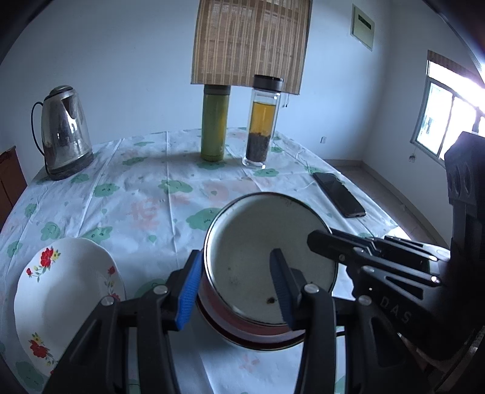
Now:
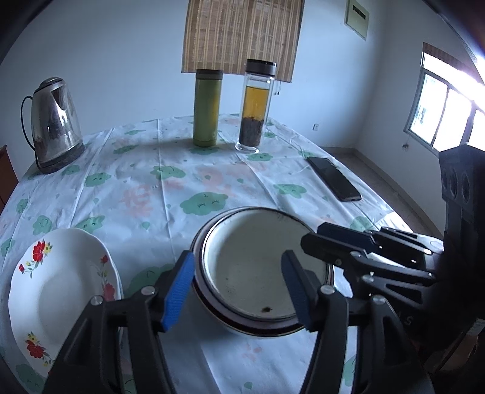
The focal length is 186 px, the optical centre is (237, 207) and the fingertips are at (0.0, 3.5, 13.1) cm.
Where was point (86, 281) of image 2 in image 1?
[93, 289]
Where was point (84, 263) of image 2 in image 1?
[91, 272]
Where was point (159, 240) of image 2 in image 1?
[165, 253]
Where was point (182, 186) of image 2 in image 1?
[189, 201]
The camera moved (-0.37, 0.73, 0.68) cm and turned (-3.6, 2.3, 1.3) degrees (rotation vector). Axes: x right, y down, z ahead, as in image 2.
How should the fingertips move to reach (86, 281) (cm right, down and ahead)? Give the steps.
Same point in image 1: (93, 289)
Lens distortion: too large to triangulate
Depth by eye ~ 14.3 cm
Right of the camera ~ -16.8 cm
Down from the camera ~ 8.2 cm
From the fingertips = (right, down, depth) - fingertips = (-16.8, 8.2, 14.3) - (0.0, 3.5, 13.1) = (-16.8, 4.7, 1.2) cm
Between the fingers? no
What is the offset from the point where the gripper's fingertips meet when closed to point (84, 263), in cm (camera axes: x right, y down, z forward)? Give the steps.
Same point in image 1: (91, 272)
Lens distortion: too large to triangulate
Depth by eye ~ 14.8 cm
Right of the camera ~ -17.0 cm
Down from the camera ~ 6.3 cm
From the fingertips = (right, down, depth) - fingertips = (-17.0, 6.3, 14.8) - (0.0, 3.5, 13.1) = (-17.0, 2.8, 1.7) cm
Between the fingers? no
